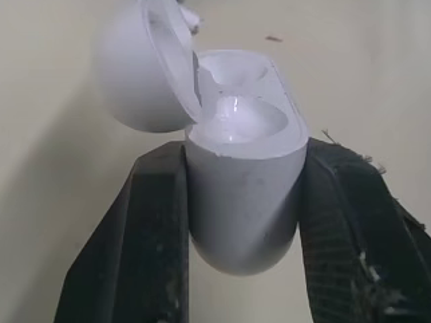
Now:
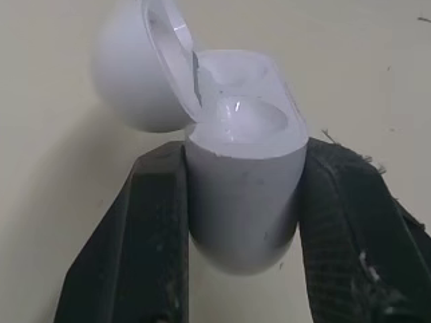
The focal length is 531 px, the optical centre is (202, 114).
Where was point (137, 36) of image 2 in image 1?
moved
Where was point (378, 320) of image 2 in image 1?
on the gripper
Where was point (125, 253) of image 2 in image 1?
on the gripper
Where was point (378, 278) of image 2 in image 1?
on the gripper
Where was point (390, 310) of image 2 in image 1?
on the gripper
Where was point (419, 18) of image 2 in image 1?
[272, 40]
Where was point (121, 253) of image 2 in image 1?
on the gripper
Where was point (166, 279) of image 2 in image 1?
on the gripper
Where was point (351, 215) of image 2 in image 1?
on the gripper
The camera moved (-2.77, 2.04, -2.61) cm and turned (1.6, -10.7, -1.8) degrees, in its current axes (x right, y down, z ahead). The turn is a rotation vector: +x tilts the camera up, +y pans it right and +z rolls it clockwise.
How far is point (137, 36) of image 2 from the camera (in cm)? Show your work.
Same point in image 1: it moved, so can't triangulate
Depth by eye ≈ 8.7 cm
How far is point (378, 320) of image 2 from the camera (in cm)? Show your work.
Same point in image 1: it moves with the camera, so can't triangulate
Depth by eye ≈ 6.0 cm
